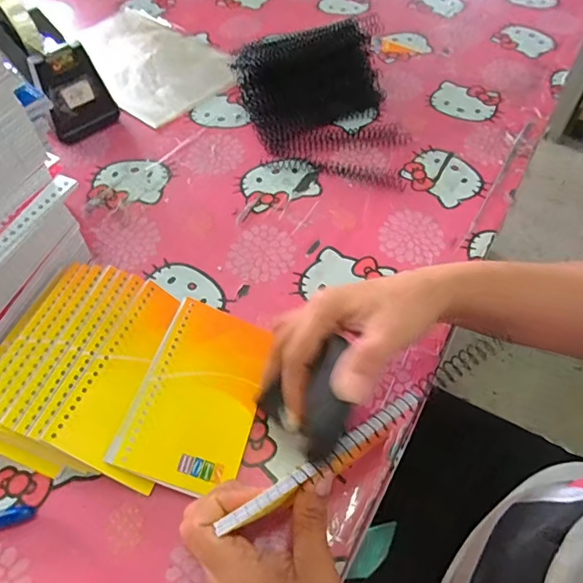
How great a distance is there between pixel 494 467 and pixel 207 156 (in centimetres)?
45.9

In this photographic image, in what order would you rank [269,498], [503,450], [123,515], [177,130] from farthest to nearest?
[177,130] → [503,450] → [123,515] → [269,498]

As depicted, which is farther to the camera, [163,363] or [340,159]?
[340,159]

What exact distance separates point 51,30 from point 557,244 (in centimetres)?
156.7

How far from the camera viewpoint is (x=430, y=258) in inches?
16.88

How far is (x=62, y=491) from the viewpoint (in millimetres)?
313

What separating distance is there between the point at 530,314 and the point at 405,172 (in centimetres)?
23.6

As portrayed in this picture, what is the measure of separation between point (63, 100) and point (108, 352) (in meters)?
0.32

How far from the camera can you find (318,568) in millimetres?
242

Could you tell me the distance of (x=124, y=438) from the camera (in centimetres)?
30.1

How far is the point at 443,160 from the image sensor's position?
1.646 feet

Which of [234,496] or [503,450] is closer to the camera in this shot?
[234,496]

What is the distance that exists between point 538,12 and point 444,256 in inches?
20.43

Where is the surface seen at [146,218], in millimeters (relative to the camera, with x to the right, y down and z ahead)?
(-144, -73, 458)

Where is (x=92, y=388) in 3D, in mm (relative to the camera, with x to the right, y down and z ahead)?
(-132, 64, 305)

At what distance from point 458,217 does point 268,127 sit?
0.761 ft

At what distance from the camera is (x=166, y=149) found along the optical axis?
521 mm

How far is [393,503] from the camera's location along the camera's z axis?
1.665 ft

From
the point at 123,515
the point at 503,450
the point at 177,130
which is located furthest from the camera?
the point at 177,130

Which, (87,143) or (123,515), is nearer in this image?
(123,515)

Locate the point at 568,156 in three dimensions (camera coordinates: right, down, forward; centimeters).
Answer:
(105.9, -51.8, 175.7)

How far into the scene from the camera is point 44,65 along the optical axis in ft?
1.52

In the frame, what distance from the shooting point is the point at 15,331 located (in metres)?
0.32
